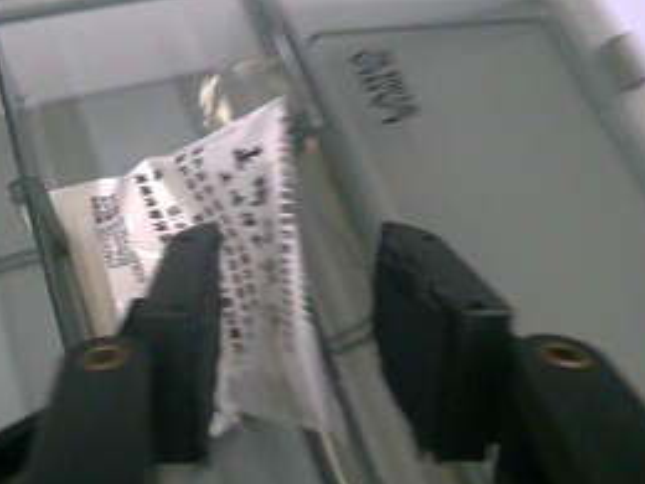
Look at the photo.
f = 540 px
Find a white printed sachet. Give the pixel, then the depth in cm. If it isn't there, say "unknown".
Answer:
column 261, row 234, 11.1 cm
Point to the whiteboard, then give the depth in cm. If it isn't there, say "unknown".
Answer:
unknown
